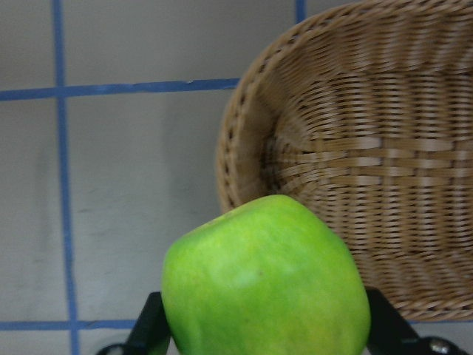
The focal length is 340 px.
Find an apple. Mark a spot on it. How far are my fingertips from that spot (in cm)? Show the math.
Where the fingertips would meet: pixel (263, 301), depth ≈ 16.0 cm
Apple: pixel (261, 281), depth ≈ 13.1 cm
Forward = object depth − fingertip depth = 13.1 − 16.0 = -2.9 cm
Right of the fingertips ≈ -0.3 cm
Down from the fingertips ≈ -1.8 cm
Straight-line distance = √(forward² + right² + down²) = √((-2.9)² + (-0.3)² + (-1.8)²) = 3.4 cm
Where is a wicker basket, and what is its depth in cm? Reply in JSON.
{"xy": [349, 120], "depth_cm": 32.2}
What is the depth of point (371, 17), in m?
0.263
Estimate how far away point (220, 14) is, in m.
0.326
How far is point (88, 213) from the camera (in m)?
0.347
